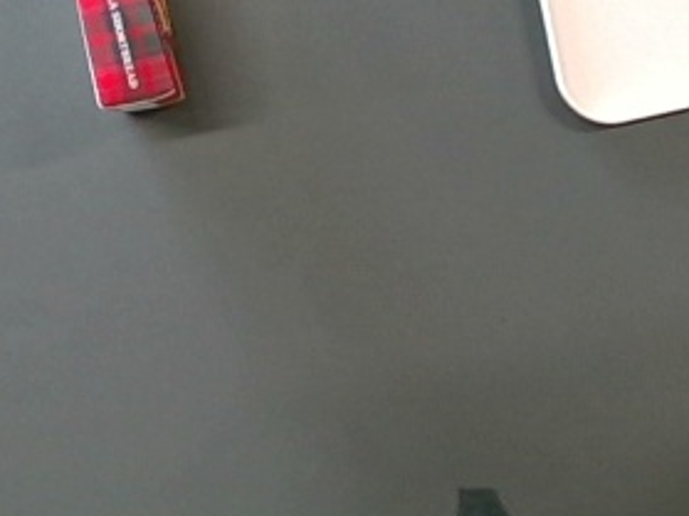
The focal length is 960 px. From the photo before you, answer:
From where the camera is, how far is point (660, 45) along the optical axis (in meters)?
0.610

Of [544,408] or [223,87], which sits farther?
[544,408]

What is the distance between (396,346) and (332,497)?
103 millimetres

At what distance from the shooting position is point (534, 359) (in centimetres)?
62.2

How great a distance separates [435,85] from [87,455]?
1.041ft

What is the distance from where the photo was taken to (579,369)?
62.5 centimetres

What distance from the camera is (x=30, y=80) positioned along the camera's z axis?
569 mm

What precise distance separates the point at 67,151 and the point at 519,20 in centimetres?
29.1

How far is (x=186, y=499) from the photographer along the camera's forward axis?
606 mm

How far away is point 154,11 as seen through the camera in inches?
19.82

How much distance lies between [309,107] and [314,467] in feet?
0.740

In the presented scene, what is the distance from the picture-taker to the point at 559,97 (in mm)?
606

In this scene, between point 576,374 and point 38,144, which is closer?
point 38,144

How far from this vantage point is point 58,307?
0.585 meters

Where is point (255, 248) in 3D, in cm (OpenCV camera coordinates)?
(-5.7, -0.7, 59.5)

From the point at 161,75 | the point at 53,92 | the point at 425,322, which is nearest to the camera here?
the point at 161,75

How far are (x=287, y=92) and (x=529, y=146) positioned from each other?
154 millimetres

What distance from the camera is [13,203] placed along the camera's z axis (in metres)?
0.576

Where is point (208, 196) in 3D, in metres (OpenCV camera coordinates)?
(-0.085, -0.039, 0.589)

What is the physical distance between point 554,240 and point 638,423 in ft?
0.418

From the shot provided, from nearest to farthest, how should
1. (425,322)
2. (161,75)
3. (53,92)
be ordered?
(161,75), (53,92), (425,322)

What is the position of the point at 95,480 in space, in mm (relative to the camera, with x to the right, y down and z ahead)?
(-158, 139, 598)

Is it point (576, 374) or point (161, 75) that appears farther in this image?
point (576, 374)
